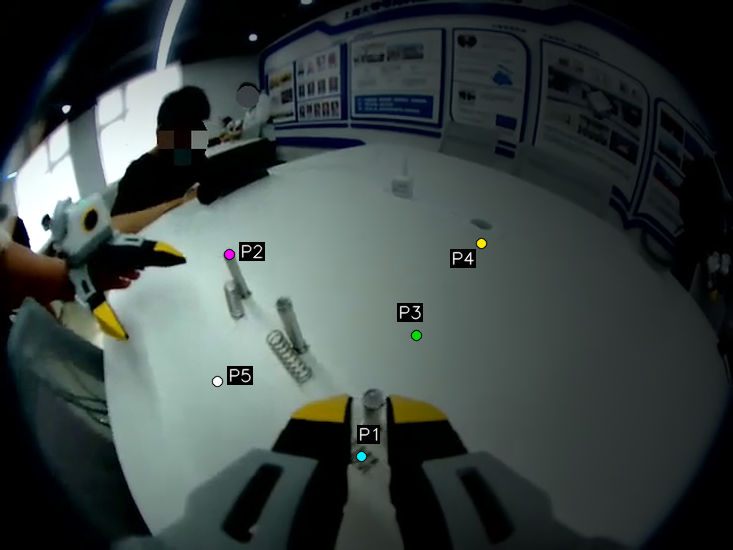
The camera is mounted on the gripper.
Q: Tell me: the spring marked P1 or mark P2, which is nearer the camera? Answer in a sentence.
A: The spring marked P1 is closer to the camera.
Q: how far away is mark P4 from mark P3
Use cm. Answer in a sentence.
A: They're about 20.7 cm apart.
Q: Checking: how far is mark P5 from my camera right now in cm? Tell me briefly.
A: About 16.8 cm.
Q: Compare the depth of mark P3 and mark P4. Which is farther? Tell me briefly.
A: Mark P4.
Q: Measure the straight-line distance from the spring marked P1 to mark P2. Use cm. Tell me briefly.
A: Around 21.4 cm, point to point.
